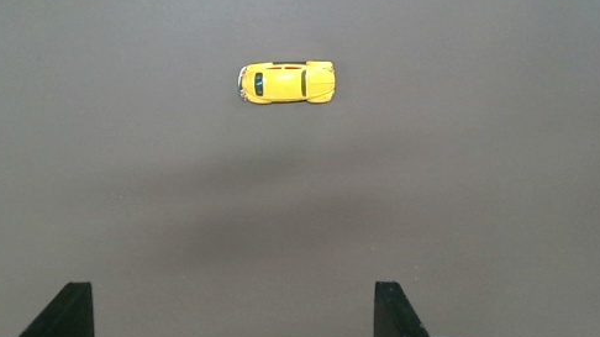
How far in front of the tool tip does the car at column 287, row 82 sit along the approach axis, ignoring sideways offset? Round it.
37 centimetres ahead.
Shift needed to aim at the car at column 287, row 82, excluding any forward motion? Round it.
Translate 3 centimetres right and 6 centimetres up.
